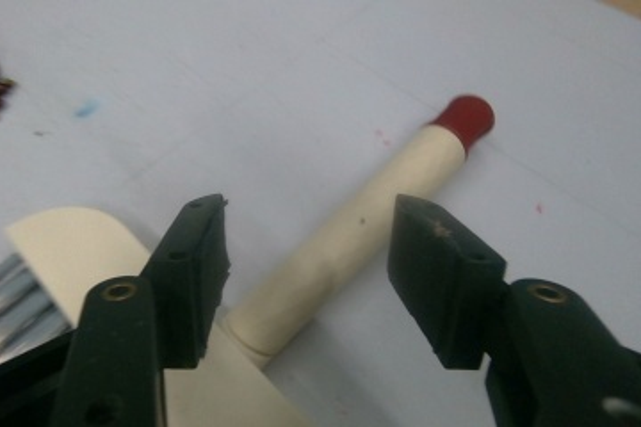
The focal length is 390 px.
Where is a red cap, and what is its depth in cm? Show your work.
Pixel: (465, 116)
Edges: (449, 104), (482, 136)
Size in pixels = sqrt((482 - 449)**2 + (136 - 104)**2) = 46 px
Actual size ~ 2.1 cm
Distance = focal length * actual size / size in pixels = 390 * 2.1 / 46 = 17.8 cm
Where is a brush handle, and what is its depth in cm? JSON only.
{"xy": [364, 235], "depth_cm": 14.6}
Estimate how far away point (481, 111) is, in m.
0.174
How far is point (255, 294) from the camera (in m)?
0.131
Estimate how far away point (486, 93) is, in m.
0.199
